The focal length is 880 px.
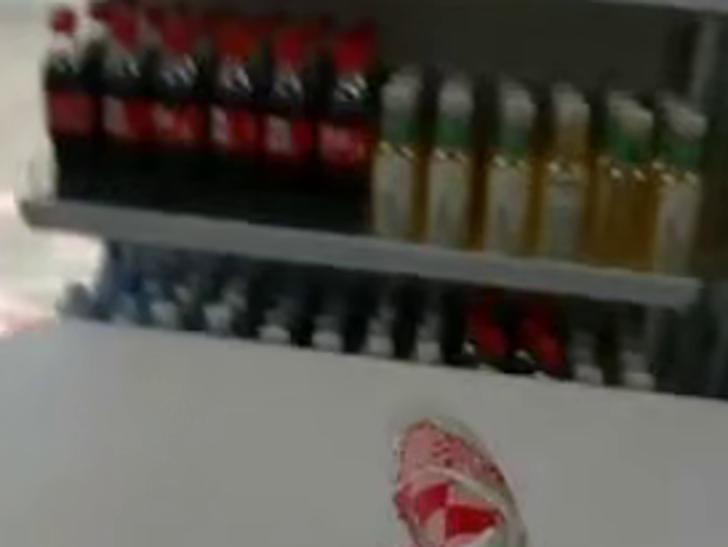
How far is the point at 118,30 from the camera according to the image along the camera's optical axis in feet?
3.81

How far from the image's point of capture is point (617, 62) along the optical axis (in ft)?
4.46

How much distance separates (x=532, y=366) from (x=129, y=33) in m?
0.67

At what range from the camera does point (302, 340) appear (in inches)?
49.49

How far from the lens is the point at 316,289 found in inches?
54.03

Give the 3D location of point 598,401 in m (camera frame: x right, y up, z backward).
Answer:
(0.162, -0.088, -0.593)

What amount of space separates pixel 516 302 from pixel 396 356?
0.20m

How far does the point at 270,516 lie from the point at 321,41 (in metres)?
0.85

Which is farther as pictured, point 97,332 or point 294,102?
point 294,102

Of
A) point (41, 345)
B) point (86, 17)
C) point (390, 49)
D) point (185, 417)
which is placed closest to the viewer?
point (185, 417)

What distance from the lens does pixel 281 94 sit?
1.12m

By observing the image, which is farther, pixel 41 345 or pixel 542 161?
pixel 542 161

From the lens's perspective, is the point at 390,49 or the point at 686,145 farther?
the point at 390,49

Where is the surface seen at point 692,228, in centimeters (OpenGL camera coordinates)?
(41.4, 5.6, -109.3)

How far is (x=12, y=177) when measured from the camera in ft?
5.92

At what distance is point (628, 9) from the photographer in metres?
1.34

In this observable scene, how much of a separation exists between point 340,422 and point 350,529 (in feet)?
0.35

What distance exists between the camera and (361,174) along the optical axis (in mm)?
1137

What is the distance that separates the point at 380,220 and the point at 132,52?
37.0cm

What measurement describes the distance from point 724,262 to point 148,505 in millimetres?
815

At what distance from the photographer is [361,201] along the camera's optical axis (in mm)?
1159

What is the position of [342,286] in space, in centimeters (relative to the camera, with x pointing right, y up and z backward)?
(-3.0, -2.3, -137.7)

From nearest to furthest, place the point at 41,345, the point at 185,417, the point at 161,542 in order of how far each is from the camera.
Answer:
the point at 161,542
the point at 185,417
the point at 41,345
